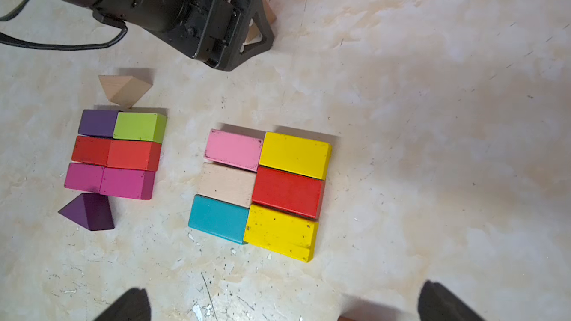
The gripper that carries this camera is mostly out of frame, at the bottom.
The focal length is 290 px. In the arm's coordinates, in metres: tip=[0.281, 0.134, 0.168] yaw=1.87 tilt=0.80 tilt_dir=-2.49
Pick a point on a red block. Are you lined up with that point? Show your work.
Red block: at (291, 192)
Where the gripper would land if it went straight down: (348, 256)
Offset right in the image ≈ -0.044 m
Offset up in the image ≈ 0.049 m
Image right, in the arm's axes = (cos(yaw), sin(yaw)) = (cos(1.87), sin(1.87)) = (-0.295, 0.956)
Image up, in the arm's axes = (-sin(yaw), cos(yaw)) = (-0.956, -0.295)
Move = offset right · image right + offset up · image up = -0.044 · (-0.295, 0.956) + 0.049 · (-0.956, -0.295) = (-0.034, -0.057) m
Goal = tip + move = (0.281, 0.134) + (-0.034, -0.057) = (0.247, 0.077) m
Distance to move = √((-0.034)² + (-0.057)²) = 0.066 m
Lined up (within 0.02 m)? 0.066 ≥ 0.02, so no
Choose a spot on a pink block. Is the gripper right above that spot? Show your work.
Pink block: at (234, 150)
Where the gripper would land if it went straight down: (348, 256)
Offset right in the image ≈ -0.102 m
Offset up in the image ≈ 0.088 m
Image right, in the arm's axes = (cos(yaw), sin(yaw)) = (cos(1.87), sin(1.87)) = (-0.295, 0.956)
Image up, in the arm's axes = (-sin(yaw), cos(yaw)) = (-0.956, -0.295)
Move = offset right · image right + offset up · image up = -0.102 · (-0.295, 0.956) + 0.088 · (-0.956, -0.295) = (-0.054, -0.123) m
Goal = tip + move = (0.281, 0.134) + (-0.054, -0.123) = (0.227, 0.011) m
Distance to move = √((-0.054)² + (-0.123)²) = 0.134 m
Lined up (within 0.02 m)? 0.134 ≥ 0.02, so no
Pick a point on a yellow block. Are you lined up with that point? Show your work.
Yellow block: at (294, 155)
Where the gripper would land if it went straight down: (348, 256)
Offset right in the image ≈ -0.041 m
Offset up in the image ≈ 0.080 m
Image right, in the arm's axes = (cos(yaw), sin(yaw)) = (cos(1.87), sin(1.87)) = (-0.295, 0.956)
Image up, in the arm's axes = (-sin(yaw), cos(yaw)) = (-0.956, -0.295)
Move = offset right · image right + offset up · image up = -0.041 · (-0.295, 0.956) + 0.080 · (-0.956, -0.295) = (-0.064, -0.063) m
Goal = tip + move = (0.281, 0.134) + (-0.064, -0.063) = (0.217, 0.071) m
Distance to move = √((-0.064)² + (-0.063)²) = 0.090 m
Lined up (within 0.02 m)? 0.090 ≥ 0.02, so no
